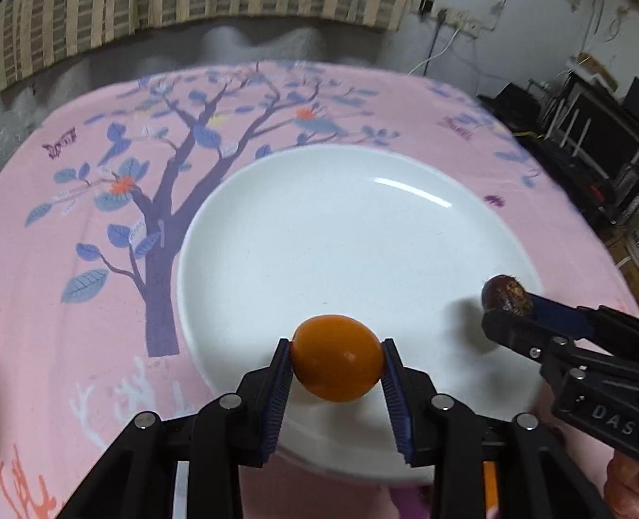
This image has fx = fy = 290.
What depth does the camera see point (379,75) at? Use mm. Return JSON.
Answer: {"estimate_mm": 502}
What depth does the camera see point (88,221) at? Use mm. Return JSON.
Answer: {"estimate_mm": 194}
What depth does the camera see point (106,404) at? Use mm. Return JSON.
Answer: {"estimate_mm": 119}
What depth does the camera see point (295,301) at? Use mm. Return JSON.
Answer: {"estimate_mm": 177}
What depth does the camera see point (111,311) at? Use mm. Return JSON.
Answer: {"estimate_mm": 155}
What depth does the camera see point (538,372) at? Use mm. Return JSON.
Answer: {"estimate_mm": 136}
